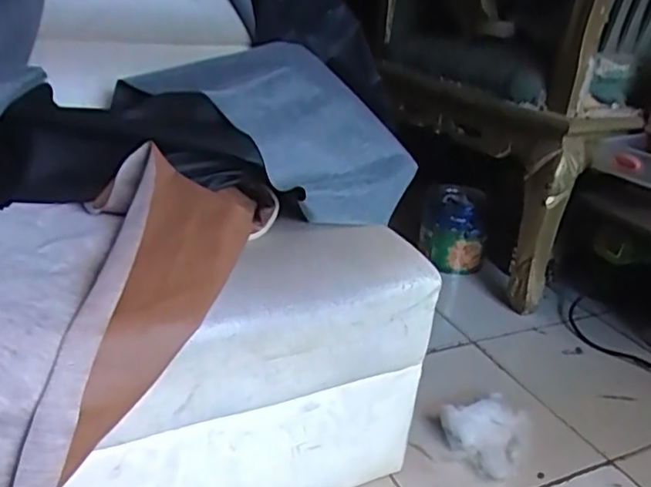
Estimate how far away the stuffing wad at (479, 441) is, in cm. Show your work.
Edge pixels: (441, 427), (529, 427)
Physical span ≈ 12.1 cm
Span in the image = 529 - 441 = 88 px
Focal length ≈ 610 px
Distance from the camera = focal length * physical span / span in the image = 610 * 12.1 / 88 = 83.9 cm
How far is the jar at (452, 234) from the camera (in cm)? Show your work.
Edge pixels: (454, 184), (454, 274)
Physical span ≈ 19.7 cm
Span in the image = 274 - 184 = 90 px
Distance from the camera = focal length * physical span / span in the image = 610 * 19.7 / 90 = 133.5 cm
